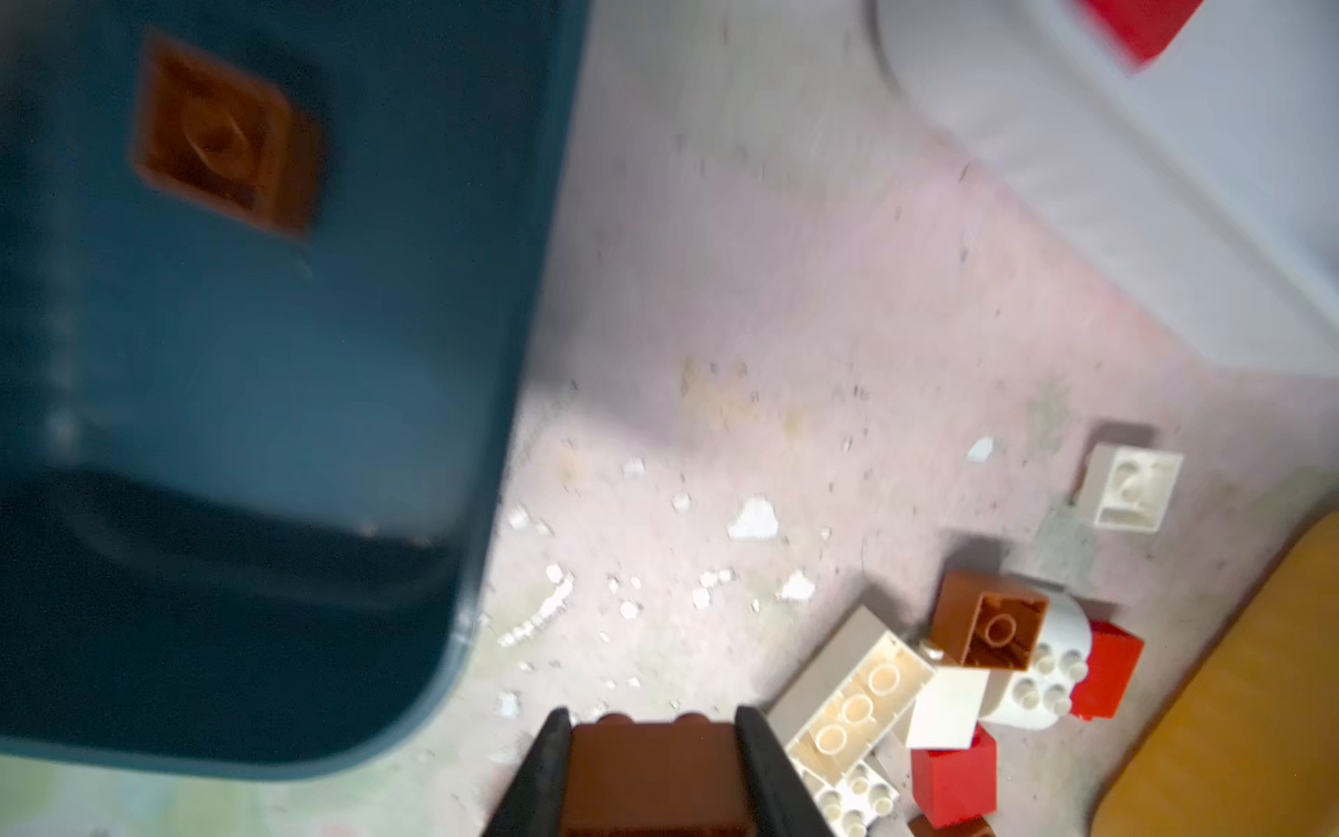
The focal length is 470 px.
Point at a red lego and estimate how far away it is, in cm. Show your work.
Pixel: (955, 789)
Endpoints: (913, 793), (996, 766)
Span in pixels = sqrt((996 - 913)^2 + (793 - 766)^2) = 87 px
Real span ≈ 3.9 cm
Depth = focal length * real span / span in pixels = 470 * 3.9 / 87 = 21.1 cm
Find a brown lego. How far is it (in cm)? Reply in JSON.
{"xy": [987, 612], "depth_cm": 19.5}
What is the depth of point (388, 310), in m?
0.16
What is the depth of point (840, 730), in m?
0.20
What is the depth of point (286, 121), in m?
0.13
